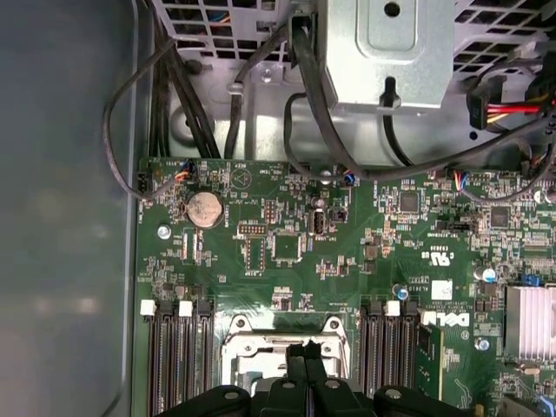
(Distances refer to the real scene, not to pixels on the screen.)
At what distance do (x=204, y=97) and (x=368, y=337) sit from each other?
18.0 cm

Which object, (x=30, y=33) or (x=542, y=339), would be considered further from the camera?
(x=542, y=339)

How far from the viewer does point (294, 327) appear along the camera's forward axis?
0.672 feet

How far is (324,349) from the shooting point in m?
0.198

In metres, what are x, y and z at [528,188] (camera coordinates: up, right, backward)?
(0.015, 0.150, -0.203)

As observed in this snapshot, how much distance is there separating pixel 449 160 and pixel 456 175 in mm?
12

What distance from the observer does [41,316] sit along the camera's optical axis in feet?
0.391

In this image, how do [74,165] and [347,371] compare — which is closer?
[74,165]

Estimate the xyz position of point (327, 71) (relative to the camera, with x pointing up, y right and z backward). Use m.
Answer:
(0.052, 0.018, -0.126)

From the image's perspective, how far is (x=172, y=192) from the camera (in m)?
0.202

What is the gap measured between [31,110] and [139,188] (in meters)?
0.085

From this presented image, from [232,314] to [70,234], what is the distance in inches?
3.97

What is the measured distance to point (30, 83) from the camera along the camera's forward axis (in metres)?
0.110

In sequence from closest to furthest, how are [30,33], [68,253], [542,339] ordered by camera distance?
[30,33] → [68,253] → [542,339]

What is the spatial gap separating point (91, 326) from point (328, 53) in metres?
0.155

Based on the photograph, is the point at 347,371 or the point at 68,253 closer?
the point at 68,253

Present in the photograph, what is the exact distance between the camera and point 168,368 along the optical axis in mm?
198

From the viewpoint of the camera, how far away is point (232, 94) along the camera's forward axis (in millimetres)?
216

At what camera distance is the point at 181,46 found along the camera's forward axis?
0.195 m

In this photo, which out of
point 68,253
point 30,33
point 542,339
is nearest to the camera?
point 30,33

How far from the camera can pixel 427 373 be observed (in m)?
0.187

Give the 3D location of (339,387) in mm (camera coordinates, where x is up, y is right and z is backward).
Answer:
(-52, 19, -103)

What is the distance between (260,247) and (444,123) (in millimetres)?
144
